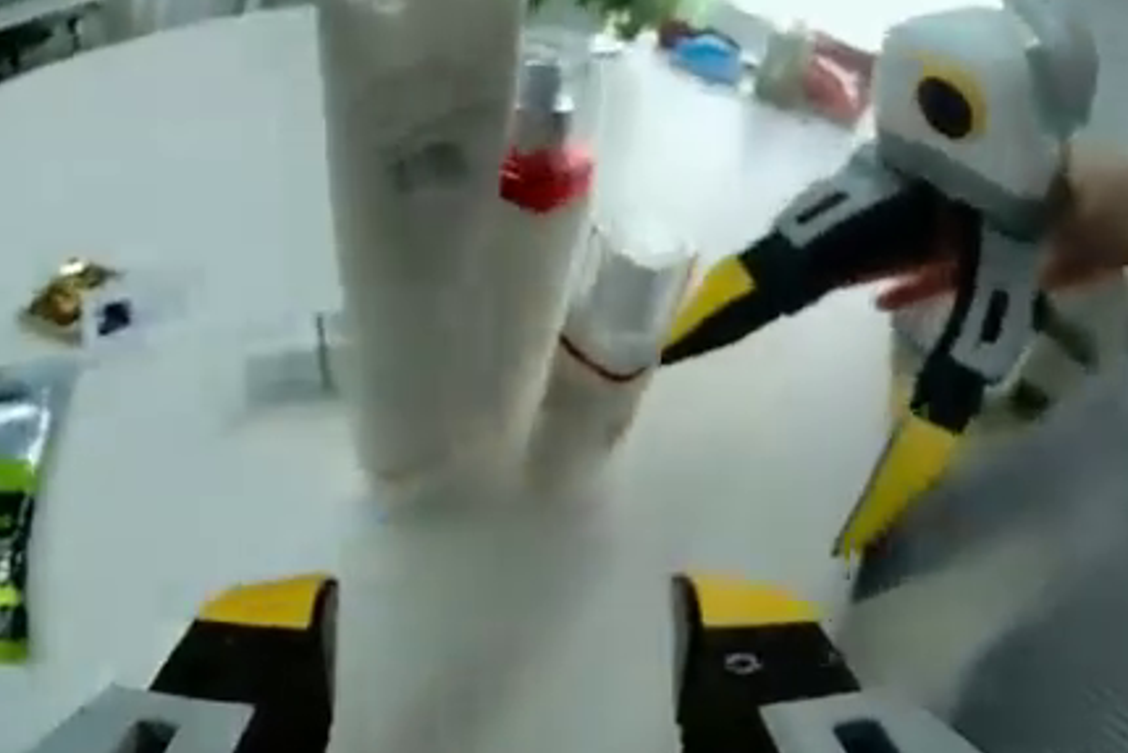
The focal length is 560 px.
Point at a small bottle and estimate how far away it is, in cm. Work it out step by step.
Position in the image: (607, 355)
Opposite edges: (556, 348), (648, 378)
Size in pixels = √((648 − 556)² + (378 − 348)²) = 97 px
Actual size ≈ 3.1 cm
Distance from the camera = focal length × actual size / size in pixels = 560 × 3.1 / 97 = 17.9 cm
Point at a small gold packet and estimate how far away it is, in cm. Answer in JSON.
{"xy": [53, 313], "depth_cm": 24.6}
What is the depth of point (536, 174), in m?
0.159
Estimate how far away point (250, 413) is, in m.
0.231
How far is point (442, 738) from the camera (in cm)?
14.4
